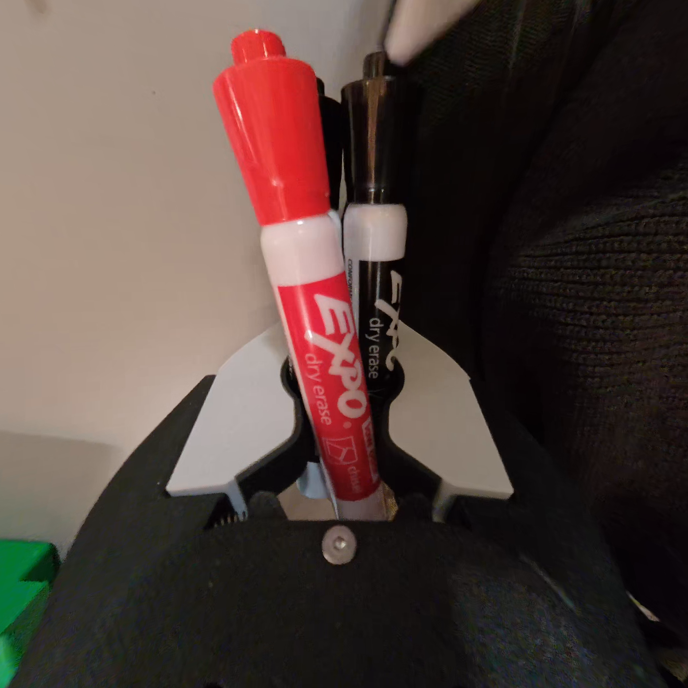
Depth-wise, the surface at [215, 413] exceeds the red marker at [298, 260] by 22 millimeters.
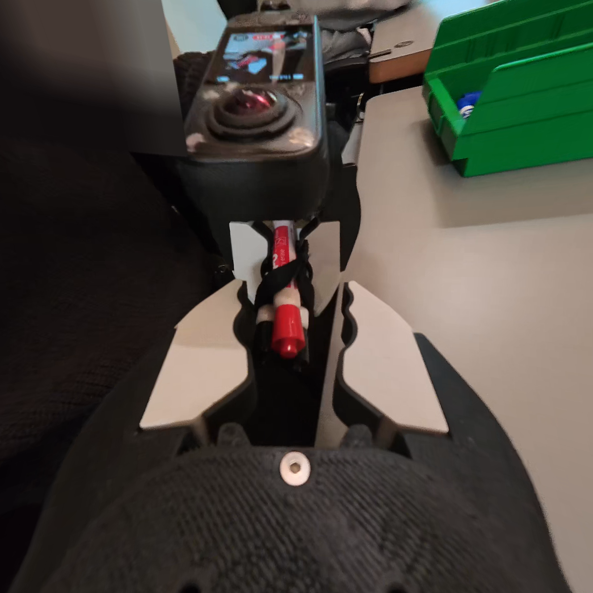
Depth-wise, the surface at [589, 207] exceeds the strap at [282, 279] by 74 millimeters.
